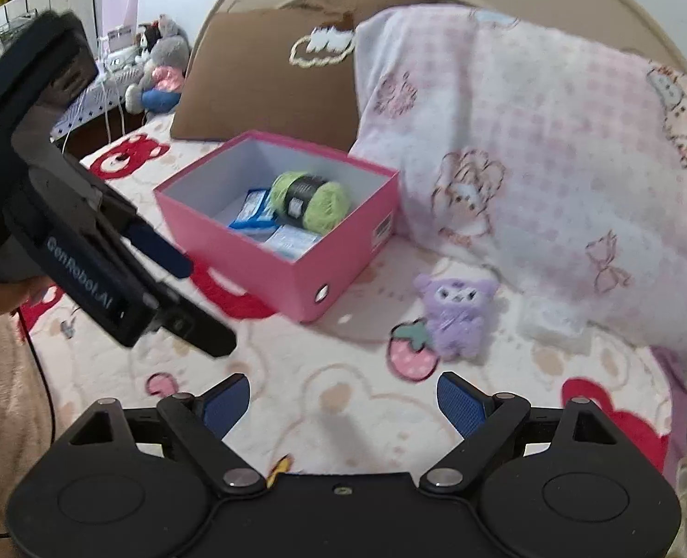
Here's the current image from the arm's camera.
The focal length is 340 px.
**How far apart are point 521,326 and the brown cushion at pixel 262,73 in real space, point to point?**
669 millimeters

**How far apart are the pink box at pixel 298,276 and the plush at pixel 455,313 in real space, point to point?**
173 millimeters

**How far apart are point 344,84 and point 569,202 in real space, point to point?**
411 millimeters

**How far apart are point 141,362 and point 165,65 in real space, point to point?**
1266 millimeters

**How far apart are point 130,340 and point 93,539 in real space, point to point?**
79 millimeters

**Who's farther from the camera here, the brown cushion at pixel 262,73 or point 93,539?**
the brown cushion at pixel 262,73

